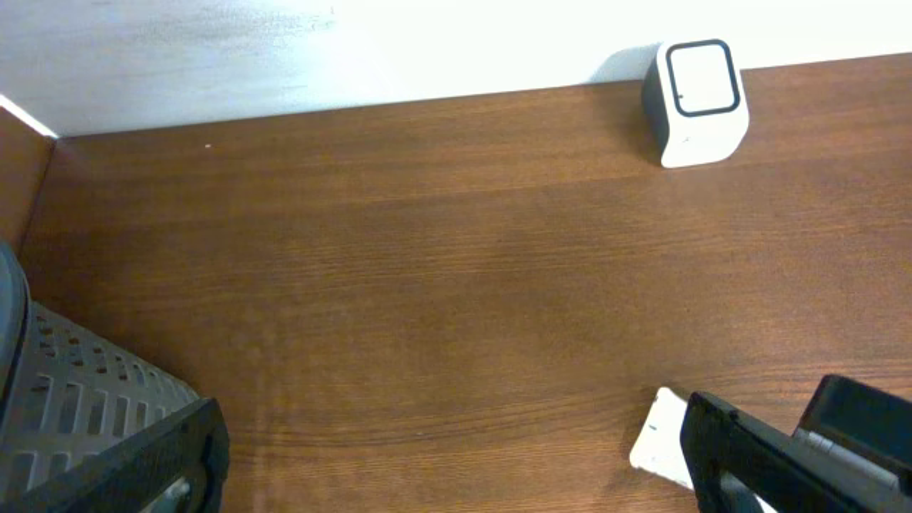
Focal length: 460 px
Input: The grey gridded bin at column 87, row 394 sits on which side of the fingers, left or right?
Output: left
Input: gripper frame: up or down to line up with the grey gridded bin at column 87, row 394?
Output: down
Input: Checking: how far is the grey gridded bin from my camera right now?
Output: ~28.0 cm
